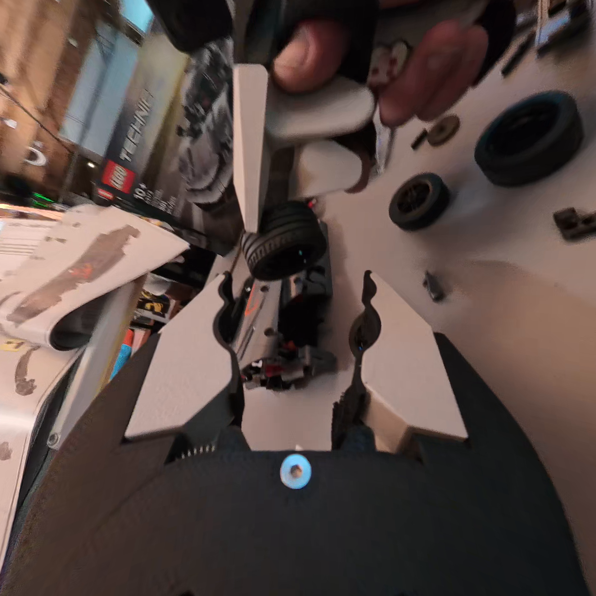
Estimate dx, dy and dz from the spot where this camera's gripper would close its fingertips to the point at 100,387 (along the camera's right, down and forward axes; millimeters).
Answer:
(-247, 127, 161)

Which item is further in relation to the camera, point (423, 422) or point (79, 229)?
point (79, 229)

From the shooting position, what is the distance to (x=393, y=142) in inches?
10.00

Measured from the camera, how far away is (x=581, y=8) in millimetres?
142

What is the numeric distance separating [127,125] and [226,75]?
0.200 m

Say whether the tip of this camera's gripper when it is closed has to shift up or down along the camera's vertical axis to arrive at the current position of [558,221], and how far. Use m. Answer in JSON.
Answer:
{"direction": "up", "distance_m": 0.023}

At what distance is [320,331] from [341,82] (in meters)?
0.194

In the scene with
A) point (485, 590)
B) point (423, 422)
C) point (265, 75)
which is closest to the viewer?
point (485, 590)

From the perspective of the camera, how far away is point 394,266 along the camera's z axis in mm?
207

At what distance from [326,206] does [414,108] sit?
189 millimetres

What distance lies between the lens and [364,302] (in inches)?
4.89

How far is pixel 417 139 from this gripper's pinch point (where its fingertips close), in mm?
179

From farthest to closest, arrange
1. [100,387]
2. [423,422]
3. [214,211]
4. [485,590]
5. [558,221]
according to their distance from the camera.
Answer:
[214,211] > [100,387] > [558,221] > [423,422] > [485,590]

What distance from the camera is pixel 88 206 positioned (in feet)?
1.472

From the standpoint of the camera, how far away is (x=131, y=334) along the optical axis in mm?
1899

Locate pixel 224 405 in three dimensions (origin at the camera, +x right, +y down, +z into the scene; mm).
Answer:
(-20, 30, 70)

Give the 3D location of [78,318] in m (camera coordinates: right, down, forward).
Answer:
(-0.273, 0.026, 0.311)

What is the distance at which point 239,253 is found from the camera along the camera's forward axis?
533mm

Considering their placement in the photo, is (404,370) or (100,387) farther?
(100,387)

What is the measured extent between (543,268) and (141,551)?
0.616ft

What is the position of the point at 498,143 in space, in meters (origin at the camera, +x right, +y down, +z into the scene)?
(0.123, -0.095, 0.154)

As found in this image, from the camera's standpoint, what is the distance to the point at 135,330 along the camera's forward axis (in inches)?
71.42

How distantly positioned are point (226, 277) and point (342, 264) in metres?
0.161

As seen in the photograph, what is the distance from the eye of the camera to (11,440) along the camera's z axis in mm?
269

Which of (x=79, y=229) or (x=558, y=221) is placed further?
(x=79, y=229)

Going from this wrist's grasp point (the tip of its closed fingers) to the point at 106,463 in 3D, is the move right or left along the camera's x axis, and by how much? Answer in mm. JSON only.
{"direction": "left", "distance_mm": 41}

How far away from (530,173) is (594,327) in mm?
88
